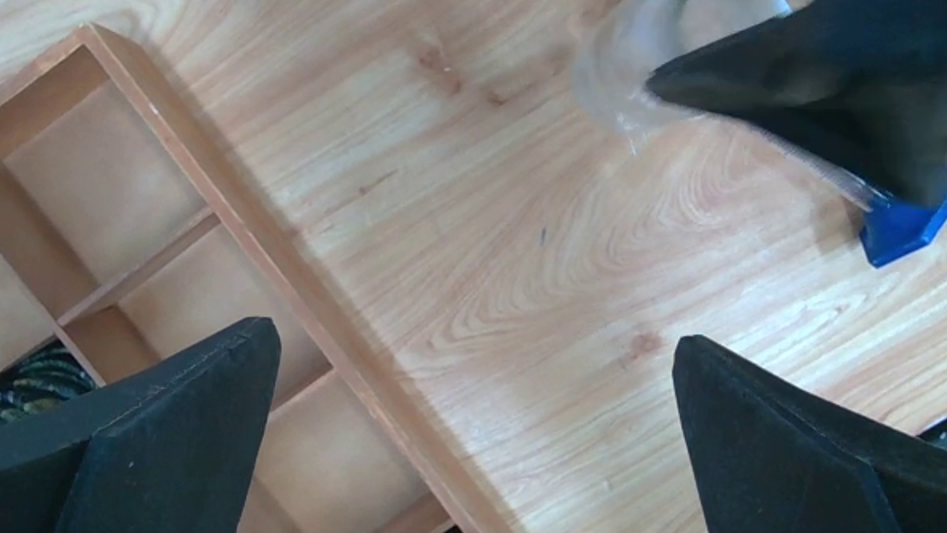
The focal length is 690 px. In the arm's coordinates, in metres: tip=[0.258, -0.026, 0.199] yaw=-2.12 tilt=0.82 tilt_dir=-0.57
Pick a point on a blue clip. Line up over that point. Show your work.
Blue clip: pixel (899, 231)
Where the gripper would land: (467, 270)
Gap right in the picture ≈ 0.192 m
Gap up in the picture ≈ 0.024 m
Picture right, in the arm's axes = (cos(yaw), sin(yaw)) = (cos(-2.12), sin(-2.12)) = (-0.522, -0.853)
Picture up, in the arm's axes = (-sin(yaw), cos(yaw)) = (0.853, -0.522)
Move = gap right × picture right + gap up × picture up = 0.192 × (-0.522, -0.853) + 0.024 × (0.853, -0.522) = (-0.080, -0.176) m
New position = tip + move = (0.258, -0.026) + (-0.080, -0.176) = (0.178, -0.202) m
Length of the move = √((-0.080)² + (-0.176)²) = 0.193 m
Already lined up (within 0.02 m)? 0.193 ≥ 0.02, so no
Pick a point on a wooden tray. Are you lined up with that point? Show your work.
Wooden tray: pixel (51, 228)
Where the gripper would land: (467, 270)
Gap right in the picture ≈ -0.196 m
Gap up in the picture ≈ 0.017 m
Picture right, in the arm's axes = (cos(yaw), sin(yaw)) = (cos(-2.12), sin(-2.12)) = (-0.522, -0.853)
Picture up, in the arm's axes = (-sin(yaw), cos(yaw)) = (0.853, -0.522)
Move = gap right × picture right + gap up × picture up = -0.196 × (-0.522, -0.853) + 0.017 × (0.853, -0.522) = (0.117, 0.158) m
New position = tip + move = (0.258, -0.026) + (0.117, 0.158) = (0.375, 0.132) m
Length of the move = √(0.117² + 0.158²) = 0.197 m
Lined up (within 0.02 m)? 0.197 ≥ 0.02, so no
